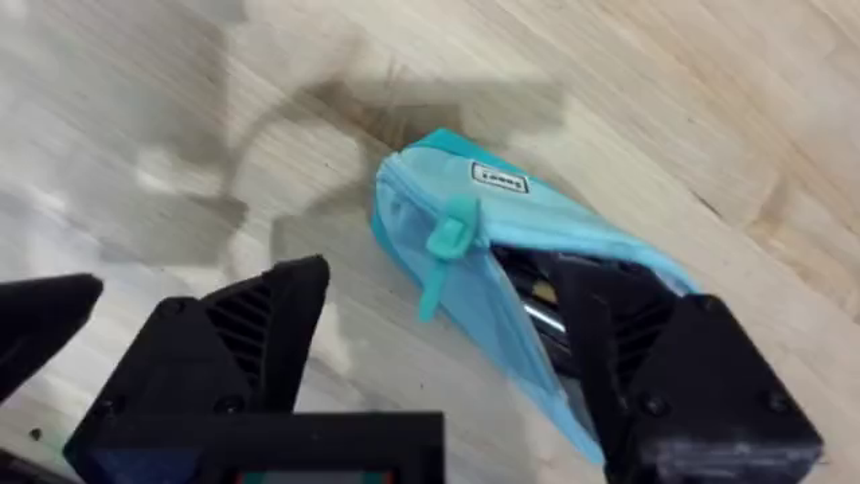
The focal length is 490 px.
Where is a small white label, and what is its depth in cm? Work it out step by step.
Position in the image: (488, 175)
Endpoints: (472, 170), (527, 187)
Apparent size = sqrt((527 - 472)^2 + (187 - 170)^2) = 58 px
Actual size ≈ 3.2 cm
Distance from the camera = focal length * actual size / apparent size = 490 * 3.2 / 58 = 27.0 cm
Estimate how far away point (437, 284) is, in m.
0.211
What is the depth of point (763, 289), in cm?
34.5
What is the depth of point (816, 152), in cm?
33.0
